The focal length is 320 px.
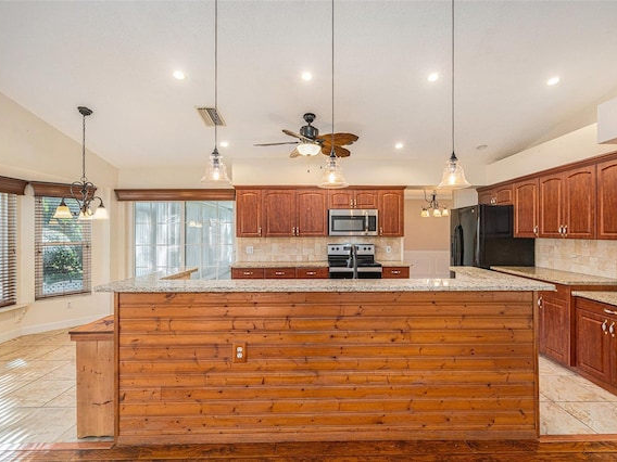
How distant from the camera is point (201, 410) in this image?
219cm

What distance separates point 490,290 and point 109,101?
427 centimetres

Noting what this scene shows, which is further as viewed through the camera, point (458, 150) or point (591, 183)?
point (458, 150)

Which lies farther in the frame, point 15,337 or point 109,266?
point 109,266

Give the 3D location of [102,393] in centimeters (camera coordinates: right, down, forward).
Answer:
(-142, 112, 228)

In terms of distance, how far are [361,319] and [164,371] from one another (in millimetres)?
1368

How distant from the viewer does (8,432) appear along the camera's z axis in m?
2.44

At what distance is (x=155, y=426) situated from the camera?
7.19ft

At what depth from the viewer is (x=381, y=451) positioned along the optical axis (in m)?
2.06

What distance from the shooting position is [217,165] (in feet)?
7.65

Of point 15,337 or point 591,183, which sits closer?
point 591,183

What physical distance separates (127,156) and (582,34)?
5883 mm

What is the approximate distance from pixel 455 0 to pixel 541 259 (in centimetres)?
364

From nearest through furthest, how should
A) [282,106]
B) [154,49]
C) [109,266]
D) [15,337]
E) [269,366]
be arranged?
1. [269,366]
2. [154,49]
3. [282,106]
4. [15,337]
5. [109,266]

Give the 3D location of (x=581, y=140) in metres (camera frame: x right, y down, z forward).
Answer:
(2.98, -0.99, 3.34)

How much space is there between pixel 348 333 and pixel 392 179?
367 centimetres

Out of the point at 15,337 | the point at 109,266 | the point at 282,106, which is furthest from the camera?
the point at 109,266

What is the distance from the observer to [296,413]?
2.17 metres

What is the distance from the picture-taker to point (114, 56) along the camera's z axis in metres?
3.05

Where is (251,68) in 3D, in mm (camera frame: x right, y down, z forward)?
(-551, -1593, 3160)

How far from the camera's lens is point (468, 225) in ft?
15.9

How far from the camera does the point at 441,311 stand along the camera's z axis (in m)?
2.13

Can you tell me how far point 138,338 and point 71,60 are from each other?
2736 mm
